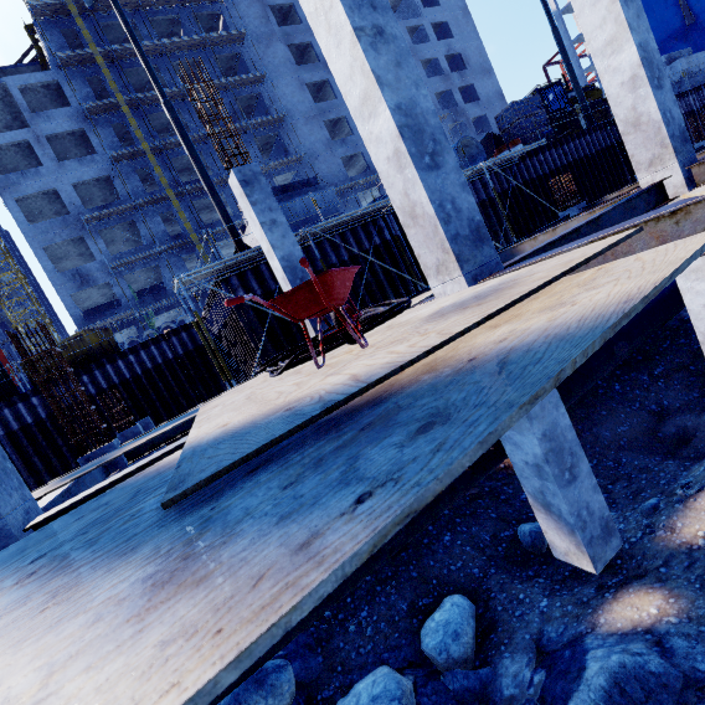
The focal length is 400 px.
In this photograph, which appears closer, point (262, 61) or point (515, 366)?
point (515, 366)

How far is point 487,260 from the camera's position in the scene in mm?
4558

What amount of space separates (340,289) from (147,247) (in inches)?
1434

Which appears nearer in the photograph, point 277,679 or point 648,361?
point 277,679

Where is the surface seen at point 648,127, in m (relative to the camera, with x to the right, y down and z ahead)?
(4.84, -3.67, 6.54)

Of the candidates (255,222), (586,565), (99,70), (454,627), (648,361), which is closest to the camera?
(586,565)

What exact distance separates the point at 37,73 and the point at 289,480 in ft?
148

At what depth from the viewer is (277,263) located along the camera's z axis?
8.89m

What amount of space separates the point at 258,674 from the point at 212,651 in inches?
247

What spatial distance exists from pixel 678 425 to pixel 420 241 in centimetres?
748

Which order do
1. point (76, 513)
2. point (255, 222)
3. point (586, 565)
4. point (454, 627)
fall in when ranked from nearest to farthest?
1. point (76, 513)
2. point (586, 565)
3. point (454, 627)
4. point (255, 222)

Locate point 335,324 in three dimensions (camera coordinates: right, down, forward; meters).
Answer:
(-0.12, -0.21, 2.99)

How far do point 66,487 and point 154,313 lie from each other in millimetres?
32295

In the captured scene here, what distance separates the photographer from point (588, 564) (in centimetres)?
481

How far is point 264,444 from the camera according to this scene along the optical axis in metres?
1.28

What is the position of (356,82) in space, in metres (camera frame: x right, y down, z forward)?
(0.05, -2.95, 4.42)

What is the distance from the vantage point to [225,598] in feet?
2.08

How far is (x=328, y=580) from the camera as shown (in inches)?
22.2

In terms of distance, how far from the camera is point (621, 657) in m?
3.78

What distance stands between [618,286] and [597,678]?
4347mm

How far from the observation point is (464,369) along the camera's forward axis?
1.25m

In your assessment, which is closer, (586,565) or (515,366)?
(515,366)

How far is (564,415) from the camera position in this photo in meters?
4.81
